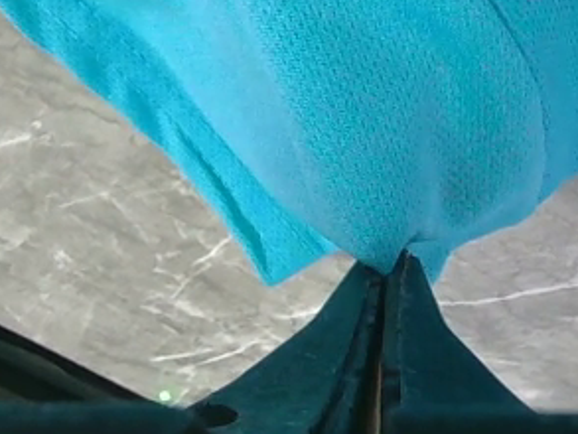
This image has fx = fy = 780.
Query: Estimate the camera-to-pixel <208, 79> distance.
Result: 172 mm
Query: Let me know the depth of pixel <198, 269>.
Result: 244 mm
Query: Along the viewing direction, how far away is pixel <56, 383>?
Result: 305 mm
